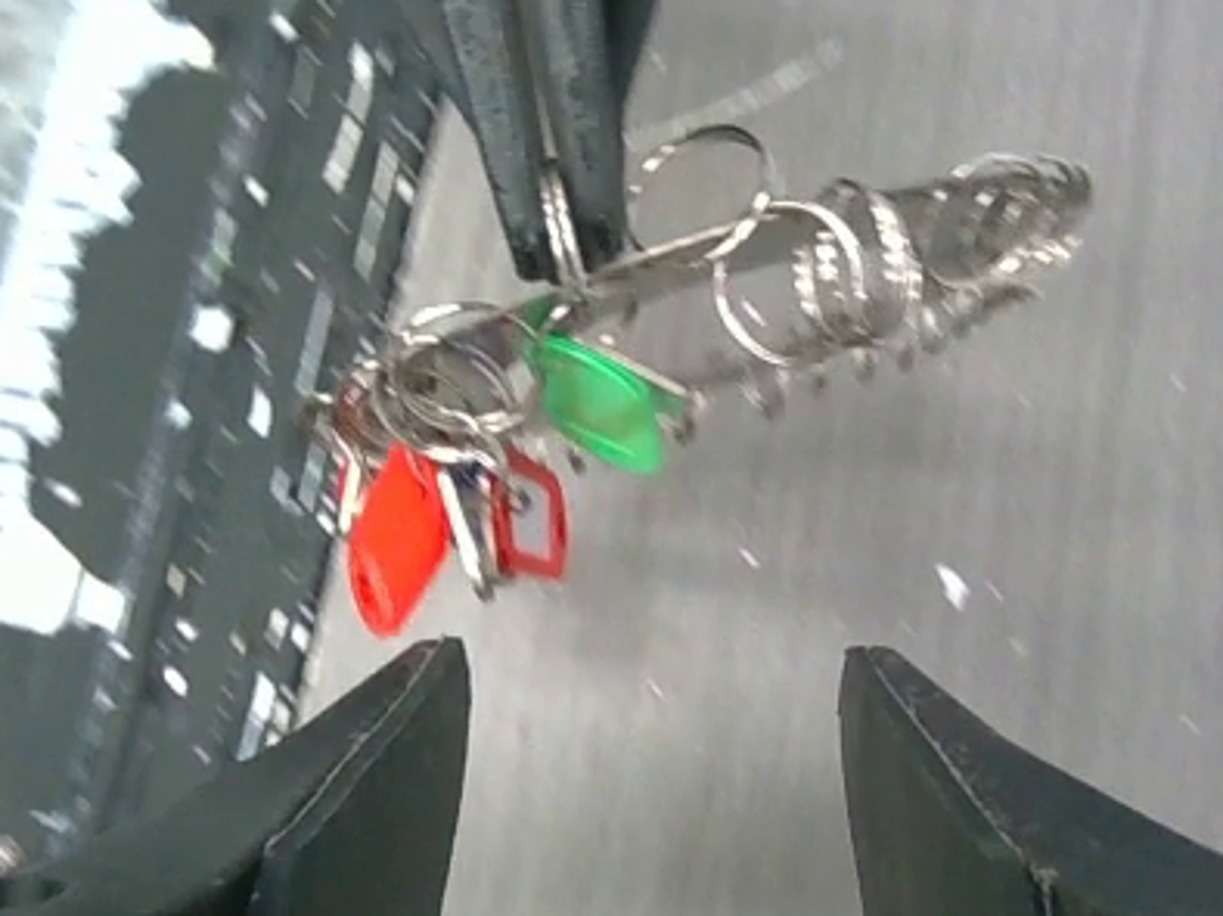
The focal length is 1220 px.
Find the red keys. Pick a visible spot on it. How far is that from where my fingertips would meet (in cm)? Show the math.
Where the fingertips would meet: pixel (651, 672), depth ≈ 14.9 cm
Red keys: pixel (401, 538), depth ≈ 20.6 cm
Forward = object depth - fingertip depth = 20.6 - 14.9 = 5.7 cm
Right of the fingertips ≈ -4.3 cm
Down from the fingertips ≈ -1.6 cm
Straight-line distance = √(forward² + right² + down²) = √(5.7² + (-4.3)² + (-1.6)²) = 7.3 cm
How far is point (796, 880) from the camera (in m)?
0.364
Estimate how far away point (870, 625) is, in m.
0.375
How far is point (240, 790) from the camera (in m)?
0.098
